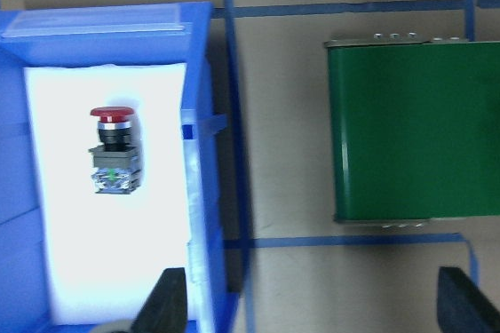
Compared with the jaws, the red-capped button is off to the left.
Ignoring sideways offset, the red-capped button is ahead of the fingertips along the gripper's pointing direction by 207mm.
Seen from the wrist camera, the red-capped button sits off the gripper axis vertically, at 46mm up.
